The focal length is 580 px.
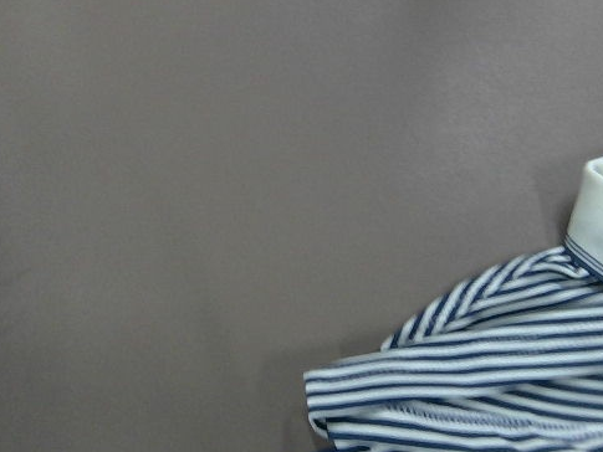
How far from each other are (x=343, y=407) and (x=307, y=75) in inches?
6.66

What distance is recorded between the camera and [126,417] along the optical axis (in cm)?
25.2

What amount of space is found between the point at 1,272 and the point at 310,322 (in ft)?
0.488

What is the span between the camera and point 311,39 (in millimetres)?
312

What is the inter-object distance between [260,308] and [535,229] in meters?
0.134

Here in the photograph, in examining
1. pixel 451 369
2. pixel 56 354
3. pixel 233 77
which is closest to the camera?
pixel 451 369

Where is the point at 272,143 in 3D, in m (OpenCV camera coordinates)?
(-0.014, -0.042, 0.293)

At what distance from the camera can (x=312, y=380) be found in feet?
0.796

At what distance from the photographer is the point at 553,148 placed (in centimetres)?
28.4

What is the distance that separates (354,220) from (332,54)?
95mm

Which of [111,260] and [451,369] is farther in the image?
[111,260]

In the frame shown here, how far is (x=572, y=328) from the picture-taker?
24.3 centimetres

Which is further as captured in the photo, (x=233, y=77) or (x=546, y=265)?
(x=233, y=77)

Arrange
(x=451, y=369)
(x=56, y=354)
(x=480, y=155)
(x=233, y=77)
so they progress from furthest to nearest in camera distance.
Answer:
(x=233, y=77) > (x=480, y=155) > (x=56, y=354) > (x=451, y=369)

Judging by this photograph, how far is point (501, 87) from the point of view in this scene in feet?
0.971

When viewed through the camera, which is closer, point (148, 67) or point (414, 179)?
point (414, 179)

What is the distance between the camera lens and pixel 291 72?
306 millimetres

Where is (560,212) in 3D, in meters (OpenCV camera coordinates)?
(0.123, -0.006, 0.274)

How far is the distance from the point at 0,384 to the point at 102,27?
0.632ft

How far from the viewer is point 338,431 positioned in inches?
9.31

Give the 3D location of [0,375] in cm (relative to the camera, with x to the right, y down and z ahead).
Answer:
(-13.5, 6.7, 26.1)

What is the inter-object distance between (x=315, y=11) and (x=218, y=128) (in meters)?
0.087

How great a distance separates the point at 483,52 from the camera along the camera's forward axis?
304 millimetres
